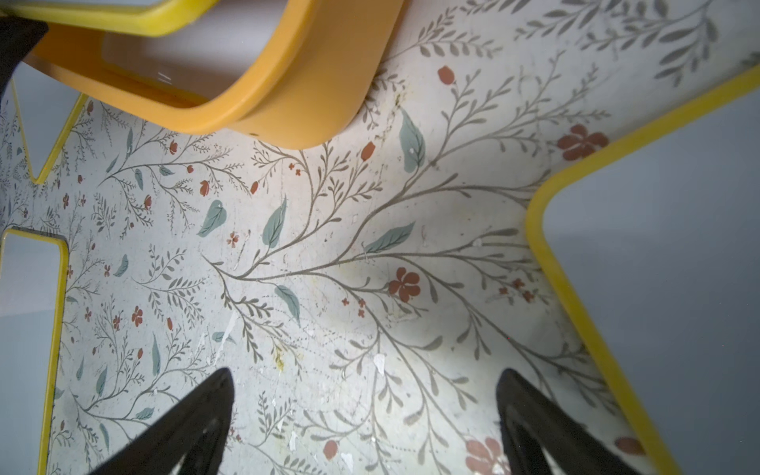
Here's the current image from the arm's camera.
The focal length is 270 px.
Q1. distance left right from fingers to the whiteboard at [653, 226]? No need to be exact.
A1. right 0.10m

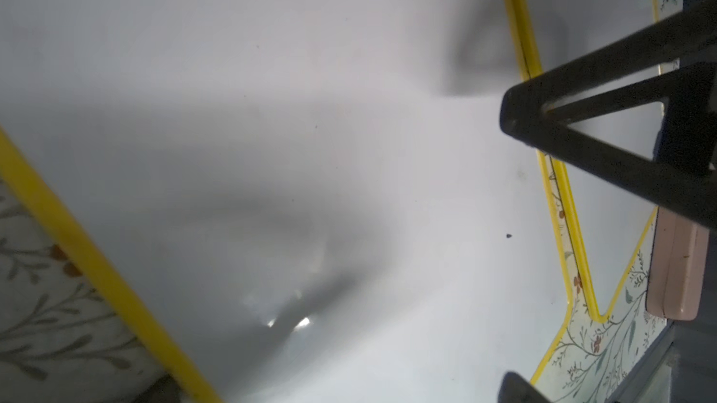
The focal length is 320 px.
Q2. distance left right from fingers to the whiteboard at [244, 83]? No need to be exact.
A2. left 0.03m

